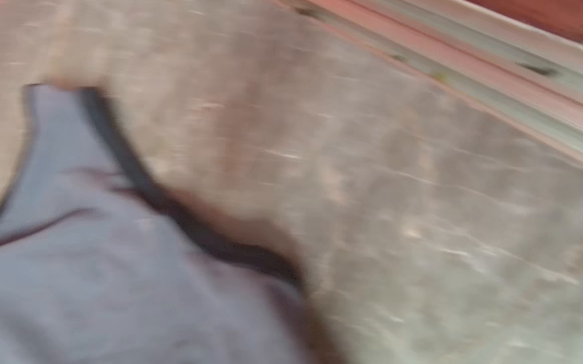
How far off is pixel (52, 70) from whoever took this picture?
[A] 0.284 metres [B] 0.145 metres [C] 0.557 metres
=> [A] 0.284 metres
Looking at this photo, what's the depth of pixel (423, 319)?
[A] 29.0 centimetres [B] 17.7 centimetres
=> [B] 17.7 centimetres
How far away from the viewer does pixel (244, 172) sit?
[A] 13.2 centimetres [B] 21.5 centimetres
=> [B] 21.5 centimetres
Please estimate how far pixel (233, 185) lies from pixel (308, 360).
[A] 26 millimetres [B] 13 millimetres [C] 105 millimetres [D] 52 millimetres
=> [C] 105 millimetres
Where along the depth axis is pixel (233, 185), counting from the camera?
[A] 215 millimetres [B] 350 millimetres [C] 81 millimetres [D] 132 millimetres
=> [A] 215 millimetres
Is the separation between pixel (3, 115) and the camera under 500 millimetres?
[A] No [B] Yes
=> [B] Yes
